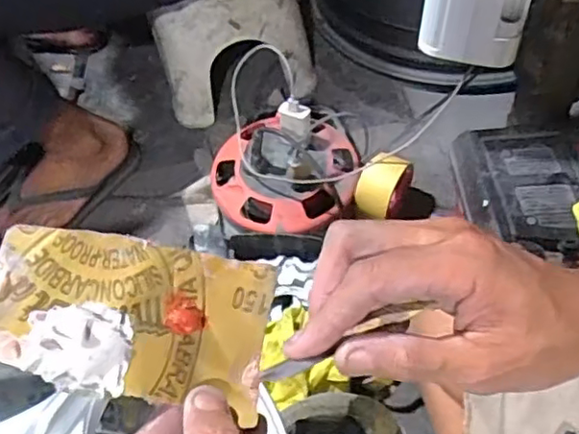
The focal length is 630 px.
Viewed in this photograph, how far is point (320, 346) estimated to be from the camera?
280mm

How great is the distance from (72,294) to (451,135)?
83.0 cm

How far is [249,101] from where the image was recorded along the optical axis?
104.3cm

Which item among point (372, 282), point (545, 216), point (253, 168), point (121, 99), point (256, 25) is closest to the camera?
point (372, 282)

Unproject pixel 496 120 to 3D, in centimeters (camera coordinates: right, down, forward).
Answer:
(33.8, -15.7, 100.8)

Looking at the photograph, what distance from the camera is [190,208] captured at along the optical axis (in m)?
0.92

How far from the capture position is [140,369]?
0.25 m

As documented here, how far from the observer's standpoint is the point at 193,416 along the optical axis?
0.24 metres

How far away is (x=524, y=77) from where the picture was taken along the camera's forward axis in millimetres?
699

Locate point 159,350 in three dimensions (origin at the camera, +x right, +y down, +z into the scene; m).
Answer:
(-0.052, 0.054, 0.256)

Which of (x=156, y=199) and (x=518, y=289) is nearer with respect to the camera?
(x=518, y=289)

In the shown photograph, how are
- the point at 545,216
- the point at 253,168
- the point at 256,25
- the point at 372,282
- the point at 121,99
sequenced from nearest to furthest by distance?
the point at 372,282 → the point at 545,216 → the point at 253,168 → the point at 256,25 → the point at 121,99

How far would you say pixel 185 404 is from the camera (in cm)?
25.1

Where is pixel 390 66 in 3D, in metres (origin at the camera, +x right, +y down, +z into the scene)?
(0.169, -0.251, 1.044)

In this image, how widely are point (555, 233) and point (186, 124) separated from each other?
613 mm

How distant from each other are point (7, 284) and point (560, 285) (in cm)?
23.3

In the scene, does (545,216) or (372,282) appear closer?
(372,282)

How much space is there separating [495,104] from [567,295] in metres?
0.79

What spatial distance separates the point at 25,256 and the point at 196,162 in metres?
0.71

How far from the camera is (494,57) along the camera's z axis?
606mm

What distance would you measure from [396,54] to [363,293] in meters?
0.83

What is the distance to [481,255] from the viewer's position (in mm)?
270

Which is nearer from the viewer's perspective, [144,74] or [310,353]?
[310,353]
